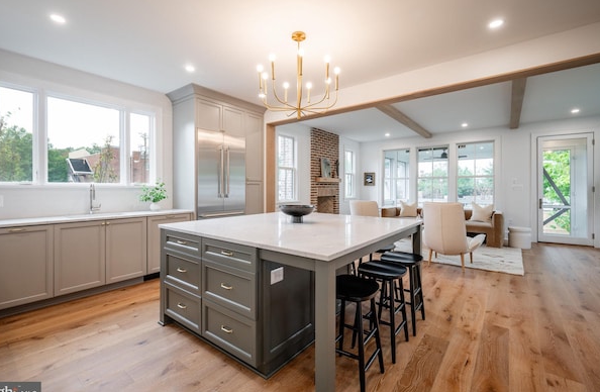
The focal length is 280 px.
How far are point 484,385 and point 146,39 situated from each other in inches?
156

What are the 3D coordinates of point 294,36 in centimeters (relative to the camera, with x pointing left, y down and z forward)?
(5, -151, 263)

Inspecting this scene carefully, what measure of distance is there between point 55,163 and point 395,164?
813cm

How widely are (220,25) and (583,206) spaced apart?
7.67m

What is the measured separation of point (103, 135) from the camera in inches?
148

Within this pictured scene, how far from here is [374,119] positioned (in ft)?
20.2

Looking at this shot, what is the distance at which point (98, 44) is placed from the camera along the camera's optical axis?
112 inches

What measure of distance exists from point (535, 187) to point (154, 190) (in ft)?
25.4

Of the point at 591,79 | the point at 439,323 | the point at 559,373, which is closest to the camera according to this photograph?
the point at 559,373

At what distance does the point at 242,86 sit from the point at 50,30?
6.95 feet

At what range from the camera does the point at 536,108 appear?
5248 millimetres

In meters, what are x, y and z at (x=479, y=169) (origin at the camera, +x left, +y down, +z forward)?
(-4.57, -0.69, 7.16)

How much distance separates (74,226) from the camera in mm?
2958

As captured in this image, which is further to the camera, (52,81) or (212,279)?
(52,81)

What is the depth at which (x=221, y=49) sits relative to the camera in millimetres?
2961

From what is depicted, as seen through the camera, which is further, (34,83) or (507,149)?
(507,149)

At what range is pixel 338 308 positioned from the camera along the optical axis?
8.85ft

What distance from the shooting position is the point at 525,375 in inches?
72.6

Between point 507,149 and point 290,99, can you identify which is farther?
point 507,149

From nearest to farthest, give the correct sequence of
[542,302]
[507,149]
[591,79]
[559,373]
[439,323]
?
[559,373] < [439,323] < [542,302] < [591,79] < [507,149]

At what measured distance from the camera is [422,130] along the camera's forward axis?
691cm

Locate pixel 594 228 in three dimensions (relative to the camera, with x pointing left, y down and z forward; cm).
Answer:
(-599, 66, 576)

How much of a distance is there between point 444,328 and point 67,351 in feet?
9.92
